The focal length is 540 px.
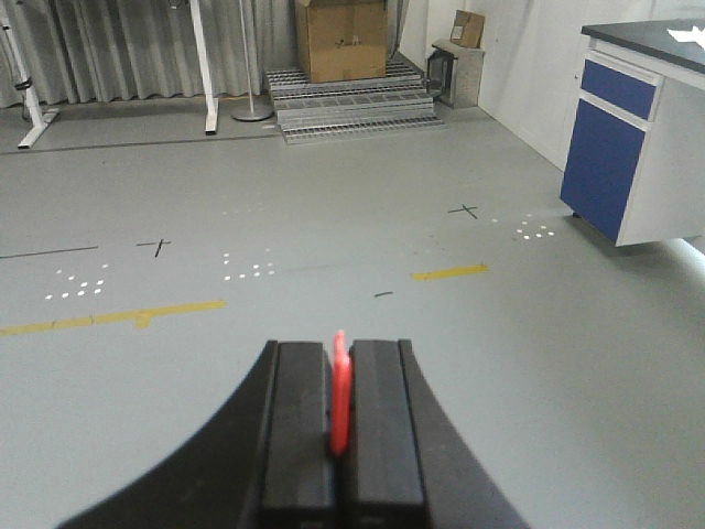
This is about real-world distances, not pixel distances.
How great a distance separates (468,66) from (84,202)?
7.654ft

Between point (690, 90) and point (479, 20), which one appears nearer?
point (690, 90)

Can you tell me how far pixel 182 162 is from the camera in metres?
2.81

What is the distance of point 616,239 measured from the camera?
6.192 feet

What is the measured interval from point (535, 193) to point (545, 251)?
1.624 ft

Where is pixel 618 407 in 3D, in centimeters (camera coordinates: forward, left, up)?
(139.6, -71.2, -42.8)

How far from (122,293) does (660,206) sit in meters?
1.83

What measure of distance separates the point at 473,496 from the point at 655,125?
187.8 cm

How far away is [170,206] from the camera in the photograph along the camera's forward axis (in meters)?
2.39

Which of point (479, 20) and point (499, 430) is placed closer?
point (499, 430)

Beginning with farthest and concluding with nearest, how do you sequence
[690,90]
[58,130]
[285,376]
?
1. [58,130]
2. [690,90]
3. [285,376]

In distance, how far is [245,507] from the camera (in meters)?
0.08

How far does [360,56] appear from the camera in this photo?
3.26 meters

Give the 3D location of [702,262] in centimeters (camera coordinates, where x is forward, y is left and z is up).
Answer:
(194.4, -129.0, -8.2)

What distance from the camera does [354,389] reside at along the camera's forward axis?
10.4 cm

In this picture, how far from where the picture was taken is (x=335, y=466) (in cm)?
8.8

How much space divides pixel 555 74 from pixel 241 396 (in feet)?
9.34

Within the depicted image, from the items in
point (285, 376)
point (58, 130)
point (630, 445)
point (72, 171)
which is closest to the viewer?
point (285, 376)

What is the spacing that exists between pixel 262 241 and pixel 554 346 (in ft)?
3.65

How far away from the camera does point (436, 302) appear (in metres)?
1.78

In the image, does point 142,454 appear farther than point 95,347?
No

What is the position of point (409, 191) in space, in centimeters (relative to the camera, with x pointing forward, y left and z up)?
(248.1, -31.9, 22.2)

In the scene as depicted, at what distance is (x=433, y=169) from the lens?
105.71 inches
